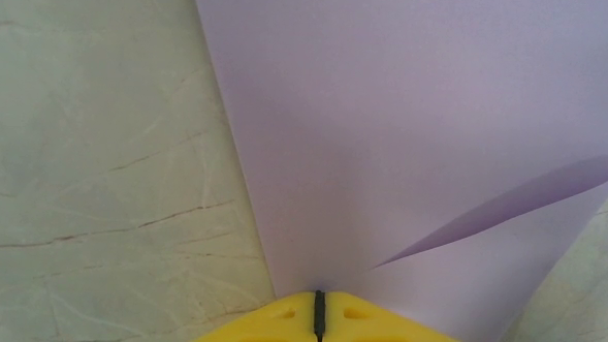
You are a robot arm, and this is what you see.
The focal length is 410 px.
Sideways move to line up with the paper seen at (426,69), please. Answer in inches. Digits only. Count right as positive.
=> +0.8
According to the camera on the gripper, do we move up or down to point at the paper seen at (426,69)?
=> up
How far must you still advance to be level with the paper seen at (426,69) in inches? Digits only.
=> 0.4
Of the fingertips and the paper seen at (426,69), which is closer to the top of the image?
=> the paper seen at (426,69)
